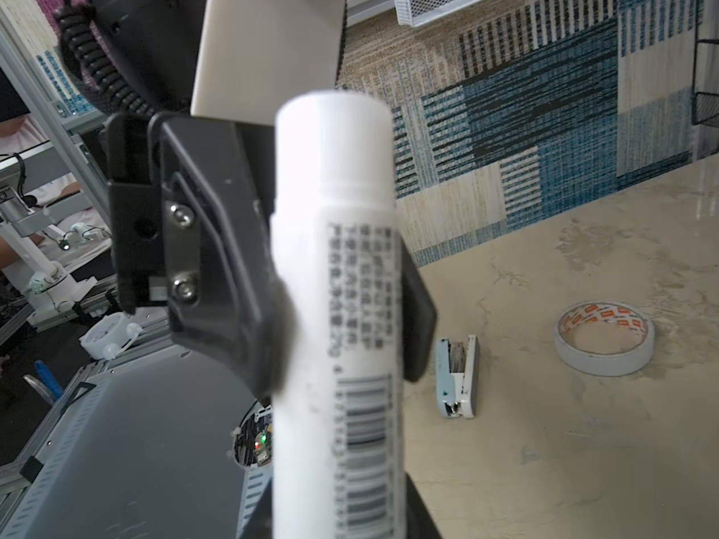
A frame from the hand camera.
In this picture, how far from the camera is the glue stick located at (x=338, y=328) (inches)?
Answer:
It's about 2.5 in away.
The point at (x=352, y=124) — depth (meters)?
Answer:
Estimated at 0.060 m.
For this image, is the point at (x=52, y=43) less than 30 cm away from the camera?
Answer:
No.
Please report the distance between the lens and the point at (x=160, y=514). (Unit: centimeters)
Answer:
Roughly 43.7 cm.
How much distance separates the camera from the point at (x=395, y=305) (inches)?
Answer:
Maybe 2.7 in.
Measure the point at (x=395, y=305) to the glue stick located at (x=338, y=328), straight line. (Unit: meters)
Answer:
approx 0.012 m
